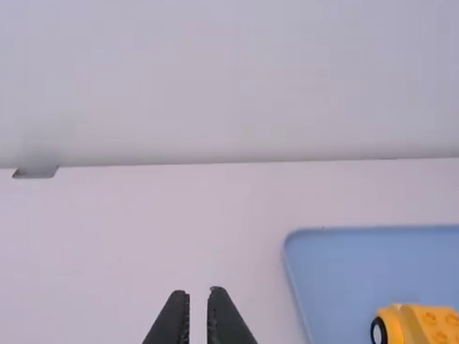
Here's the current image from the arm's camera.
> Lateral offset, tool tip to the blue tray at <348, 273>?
16.3 cm right
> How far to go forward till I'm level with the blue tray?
approximately 24.0 cm
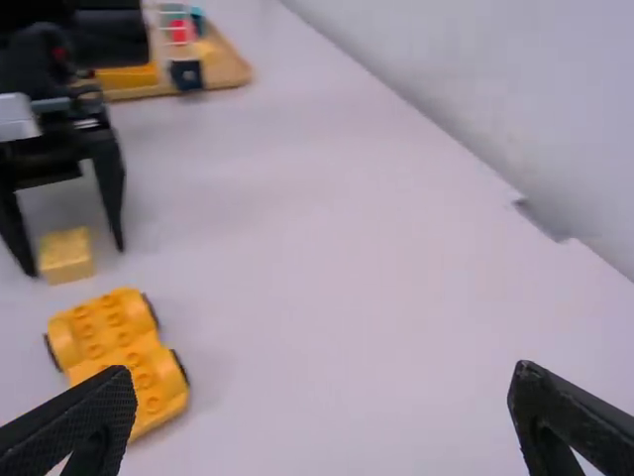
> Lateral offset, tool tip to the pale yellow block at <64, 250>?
18.5 cm left
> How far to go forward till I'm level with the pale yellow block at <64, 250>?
approximately 17.7 cm
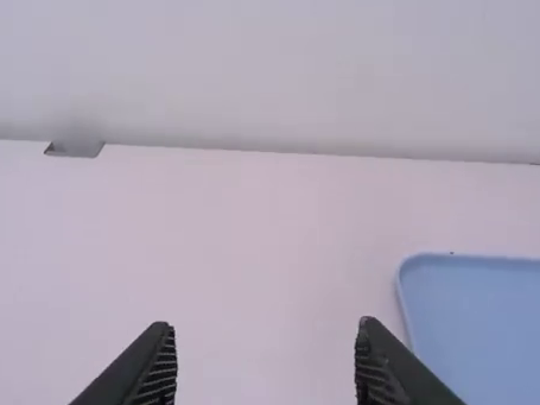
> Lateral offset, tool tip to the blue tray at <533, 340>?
20.7 cm right
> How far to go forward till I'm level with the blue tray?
approximately 19.3 cm
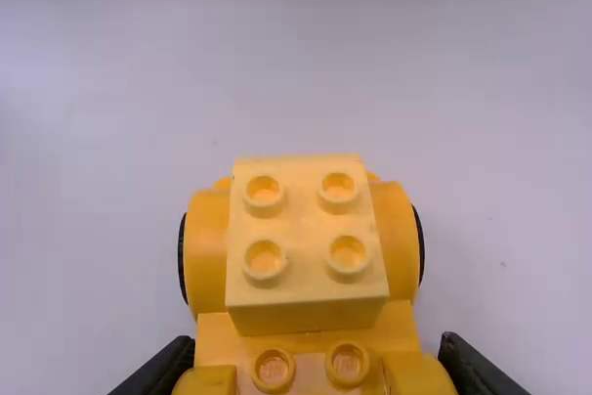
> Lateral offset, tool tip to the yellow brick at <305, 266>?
0.2 cm left
